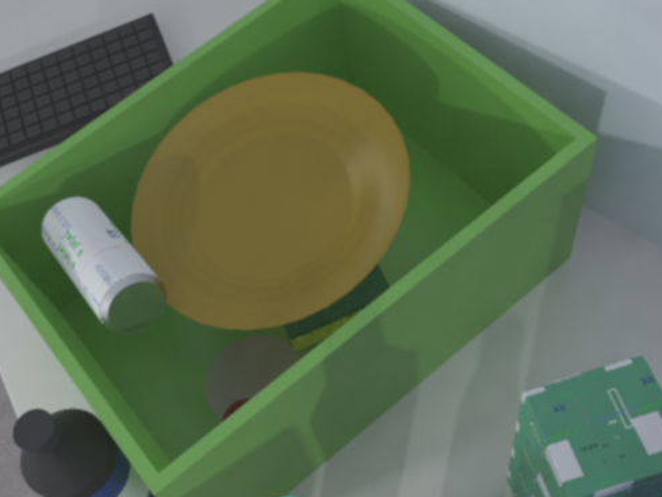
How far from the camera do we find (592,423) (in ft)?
1.592

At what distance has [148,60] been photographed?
0.942m

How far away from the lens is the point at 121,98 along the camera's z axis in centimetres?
91.7

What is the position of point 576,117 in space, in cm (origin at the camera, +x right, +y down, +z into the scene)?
(20.2, -10.8, 70.4)

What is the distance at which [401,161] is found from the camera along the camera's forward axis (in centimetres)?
64.0

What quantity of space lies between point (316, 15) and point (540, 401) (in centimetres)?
43.8

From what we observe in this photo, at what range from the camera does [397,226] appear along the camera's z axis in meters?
0.614

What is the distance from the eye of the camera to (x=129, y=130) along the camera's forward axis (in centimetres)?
71.3

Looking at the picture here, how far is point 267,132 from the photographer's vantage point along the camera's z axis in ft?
2.321

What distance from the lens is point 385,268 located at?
30.54 inches

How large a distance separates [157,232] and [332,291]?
0.166m

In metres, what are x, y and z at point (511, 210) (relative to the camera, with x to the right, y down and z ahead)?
(0.128, -0.026, 0.598)

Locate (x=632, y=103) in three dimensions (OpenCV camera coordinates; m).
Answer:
(0.229, -0.109, 0.649)

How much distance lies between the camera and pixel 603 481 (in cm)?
46.7
